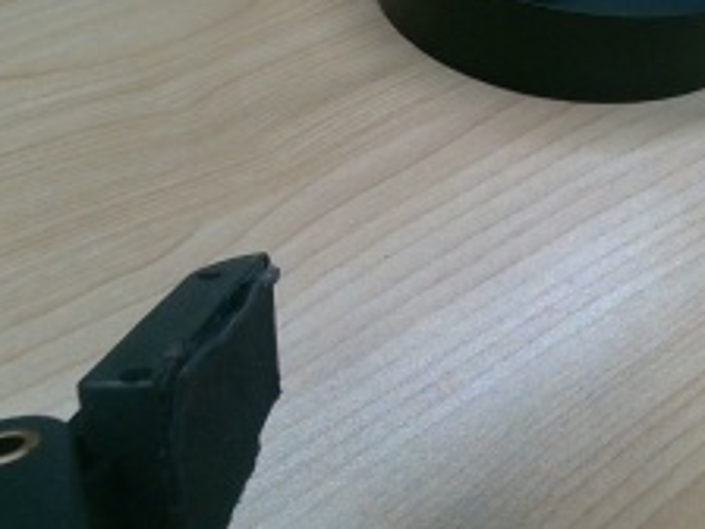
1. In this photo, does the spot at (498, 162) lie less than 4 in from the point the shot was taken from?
No
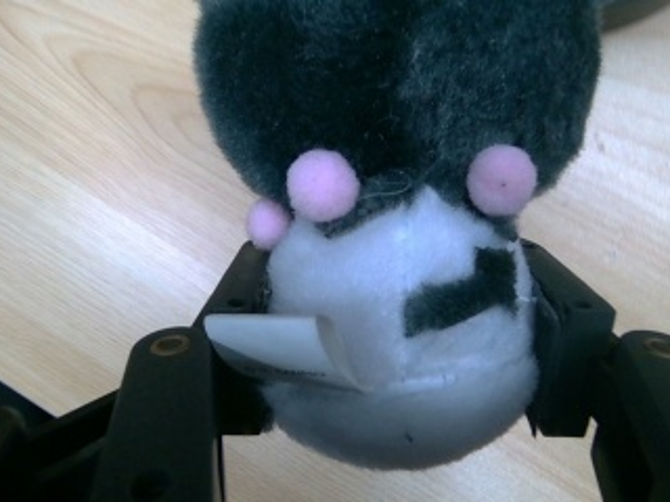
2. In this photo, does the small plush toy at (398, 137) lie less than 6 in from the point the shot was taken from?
Yes
